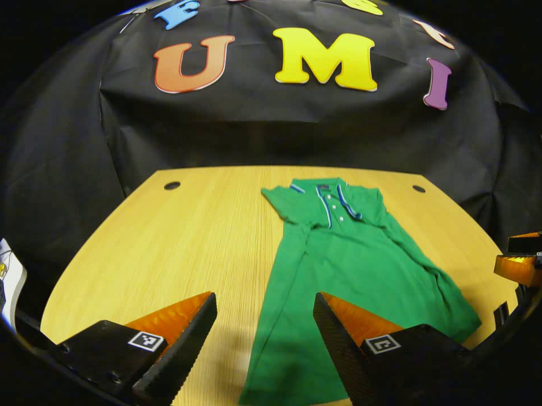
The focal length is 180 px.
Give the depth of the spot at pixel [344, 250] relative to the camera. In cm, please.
28.5 centimeters.

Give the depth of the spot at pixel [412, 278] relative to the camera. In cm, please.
21.4 centimeters.

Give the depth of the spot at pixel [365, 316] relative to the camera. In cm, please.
8.2 centimeters.

